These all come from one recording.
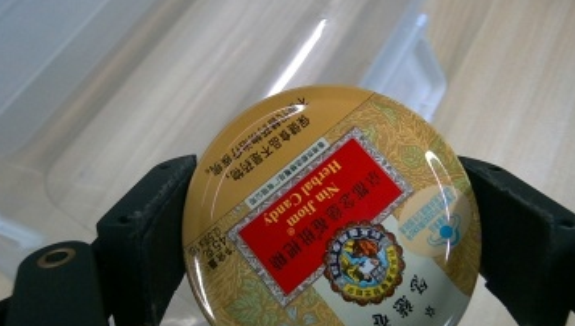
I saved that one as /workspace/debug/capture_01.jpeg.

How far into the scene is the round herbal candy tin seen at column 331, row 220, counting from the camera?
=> roughly 7.6 centimeters
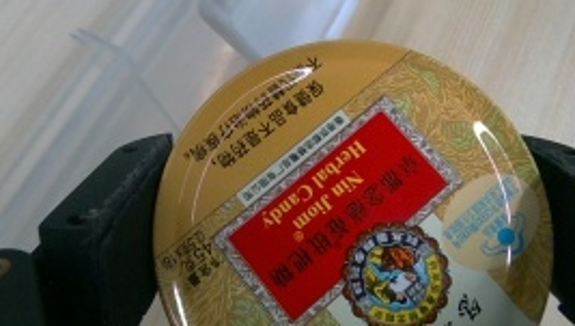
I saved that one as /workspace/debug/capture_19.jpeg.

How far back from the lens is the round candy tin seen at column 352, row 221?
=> roughly 7.6 centimeters
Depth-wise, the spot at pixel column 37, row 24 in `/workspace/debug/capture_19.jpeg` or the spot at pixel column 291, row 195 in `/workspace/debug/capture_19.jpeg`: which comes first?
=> the spot at pixel column 291, row 195 in `/workspace/debug/capture_19.jpeg`
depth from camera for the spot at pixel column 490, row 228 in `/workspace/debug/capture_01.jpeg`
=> roughly 8.1 centimeters
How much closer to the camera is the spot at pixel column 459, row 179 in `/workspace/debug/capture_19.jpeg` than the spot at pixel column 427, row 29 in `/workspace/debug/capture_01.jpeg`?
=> 20.0 centimeters
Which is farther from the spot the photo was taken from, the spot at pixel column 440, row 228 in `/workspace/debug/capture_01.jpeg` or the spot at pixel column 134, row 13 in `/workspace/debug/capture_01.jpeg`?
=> the spot at pixel column 134, row 13 in `/workspace/debug/capture_01.jpeg`
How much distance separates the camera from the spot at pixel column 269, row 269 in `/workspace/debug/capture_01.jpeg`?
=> roughly 7.5 centimeters
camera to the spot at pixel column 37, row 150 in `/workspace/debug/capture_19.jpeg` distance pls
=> roughly 21.9 centimeters
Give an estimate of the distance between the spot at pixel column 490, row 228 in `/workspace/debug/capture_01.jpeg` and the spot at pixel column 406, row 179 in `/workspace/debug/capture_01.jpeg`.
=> roughly 2.4 centimeters
